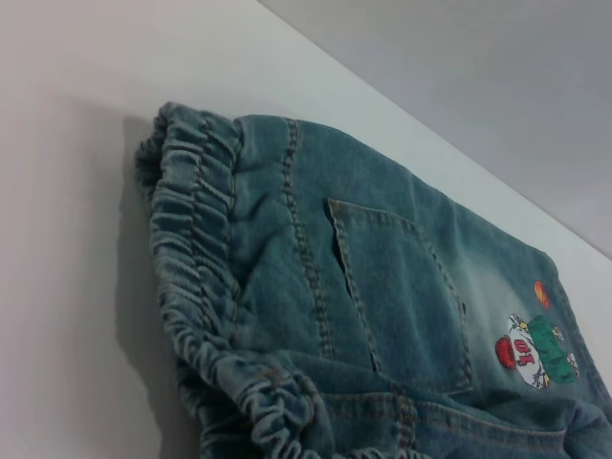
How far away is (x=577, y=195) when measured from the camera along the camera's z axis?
0.64 m

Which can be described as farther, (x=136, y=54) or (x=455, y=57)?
(x=455, y=57)

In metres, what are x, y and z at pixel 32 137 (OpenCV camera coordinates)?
(-0.109, -0.038, 0.238)

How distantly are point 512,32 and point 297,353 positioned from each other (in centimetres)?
31.0

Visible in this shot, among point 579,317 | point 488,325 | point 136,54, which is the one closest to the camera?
point 136,54

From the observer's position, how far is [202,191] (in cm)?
26.8

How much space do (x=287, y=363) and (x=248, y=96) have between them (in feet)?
0.57

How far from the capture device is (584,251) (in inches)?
29.63

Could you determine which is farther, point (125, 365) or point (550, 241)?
point (550, 241)

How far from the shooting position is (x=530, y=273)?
0.56 metres

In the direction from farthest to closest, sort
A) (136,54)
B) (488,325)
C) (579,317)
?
(579,317), (488,325), (136,54)

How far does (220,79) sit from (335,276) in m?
0.13

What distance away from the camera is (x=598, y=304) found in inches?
27.66

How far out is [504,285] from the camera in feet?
1.66

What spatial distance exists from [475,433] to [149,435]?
17.7 cm

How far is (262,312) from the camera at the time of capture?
27.0cm

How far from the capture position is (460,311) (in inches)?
16.63

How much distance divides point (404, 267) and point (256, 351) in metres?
0.16

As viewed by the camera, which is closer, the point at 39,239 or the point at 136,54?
the point at 39,239

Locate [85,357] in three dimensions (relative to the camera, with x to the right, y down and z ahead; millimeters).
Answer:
(-79, 46, 215)

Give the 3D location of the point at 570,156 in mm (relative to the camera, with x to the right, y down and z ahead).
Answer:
(266, -74, 579)

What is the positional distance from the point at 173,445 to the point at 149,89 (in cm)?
17.4

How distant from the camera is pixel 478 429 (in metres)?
0.31
